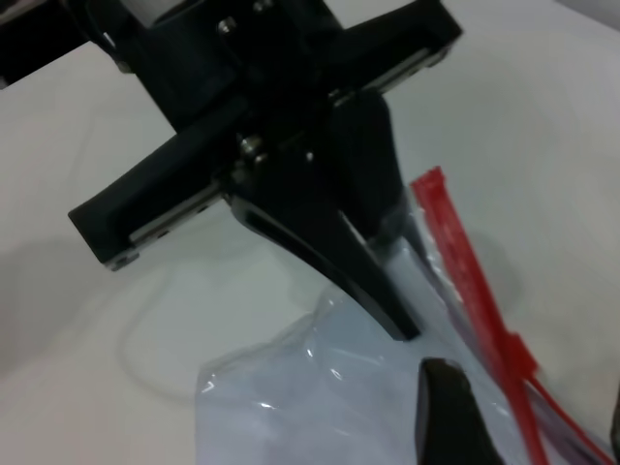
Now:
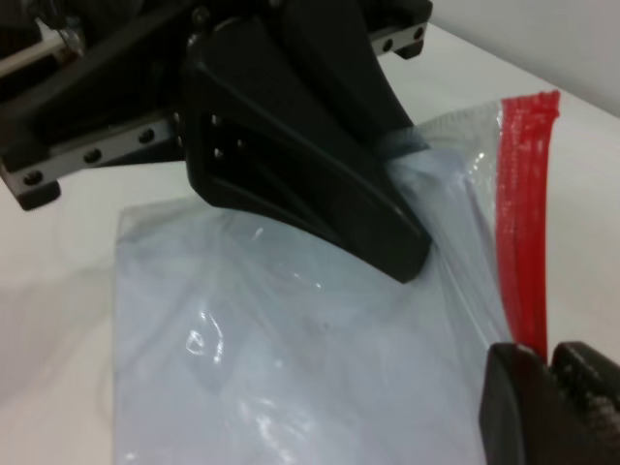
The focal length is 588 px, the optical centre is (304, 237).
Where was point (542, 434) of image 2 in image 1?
on the gripper
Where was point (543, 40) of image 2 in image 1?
out of view
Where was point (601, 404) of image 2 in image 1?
on the gripper
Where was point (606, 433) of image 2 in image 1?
on the gripper
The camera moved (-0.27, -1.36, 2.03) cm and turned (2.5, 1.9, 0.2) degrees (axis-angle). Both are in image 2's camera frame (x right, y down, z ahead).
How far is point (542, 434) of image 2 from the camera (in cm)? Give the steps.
Same point in image 1: it moves with the camera, so can't triangulate
Depth ≈ 9.5 cm
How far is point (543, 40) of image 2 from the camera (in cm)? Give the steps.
Same point in image 1: out of view, so can't triangulate
Depth ≈ 44.4 cm
